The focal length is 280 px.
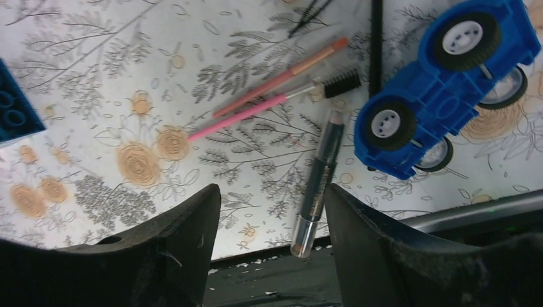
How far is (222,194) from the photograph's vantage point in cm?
23.0

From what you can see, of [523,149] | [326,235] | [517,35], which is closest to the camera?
[517,35]

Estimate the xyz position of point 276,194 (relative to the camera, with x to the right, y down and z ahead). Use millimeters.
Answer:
(2, 30, 220)

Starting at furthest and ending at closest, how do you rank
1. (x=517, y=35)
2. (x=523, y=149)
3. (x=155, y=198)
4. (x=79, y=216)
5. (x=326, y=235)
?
(x=79, y=216) > (x=155, y=198) > (x=326, y=235) > (x=523, y=149) > (x=517, y=35)

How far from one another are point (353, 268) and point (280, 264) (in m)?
0.159

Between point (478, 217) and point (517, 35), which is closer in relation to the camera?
point (517, 35)

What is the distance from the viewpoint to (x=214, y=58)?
0.628 feet

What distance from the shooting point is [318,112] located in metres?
0.191

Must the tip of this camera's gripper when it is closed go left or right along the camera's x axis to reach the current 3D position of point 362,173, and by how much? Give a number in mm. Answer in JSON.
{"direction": "right", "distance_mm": 64}

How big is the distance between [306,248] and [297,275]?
4.5 centimetres

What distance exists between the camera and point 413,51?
0.166m

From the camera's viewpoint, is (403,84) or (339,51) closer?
(403,84)

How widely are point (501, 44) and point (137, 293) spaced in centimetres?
17.3

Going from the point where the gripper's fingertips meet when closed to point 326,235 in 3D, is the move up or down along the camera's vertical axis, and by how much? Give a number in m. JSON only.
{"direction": "down", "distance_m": 0.046}

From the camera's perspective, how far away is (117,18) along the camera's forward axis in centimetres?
19.4

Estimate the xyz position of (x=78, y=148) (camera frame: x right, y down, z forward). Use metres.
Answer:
(-0.173, -0.007, 0.243)

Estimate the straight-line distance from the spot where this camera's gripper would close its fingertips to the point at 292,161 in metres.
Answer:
0.062

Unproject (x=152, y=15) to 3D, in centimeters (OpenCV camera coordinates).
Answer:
(-8.4, -9.8, 18.9)

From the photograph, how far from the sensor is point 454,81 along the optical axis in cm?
13.3

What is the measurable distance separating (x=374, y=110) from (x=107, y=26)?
19.4 cm

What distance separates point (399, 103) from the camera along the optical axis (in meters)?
0.135

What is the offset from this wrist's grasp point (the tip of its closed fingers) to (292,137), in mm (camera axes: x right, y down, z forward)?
(14, -32, 52)

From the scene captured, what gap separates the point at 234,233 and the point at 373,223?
0.173m

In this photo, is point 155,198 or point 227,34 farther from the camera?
point 155,198

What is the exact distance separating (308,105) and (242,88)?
48mm

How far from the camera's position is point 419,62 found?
142 mm

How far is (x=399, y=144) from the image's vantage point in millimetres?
134
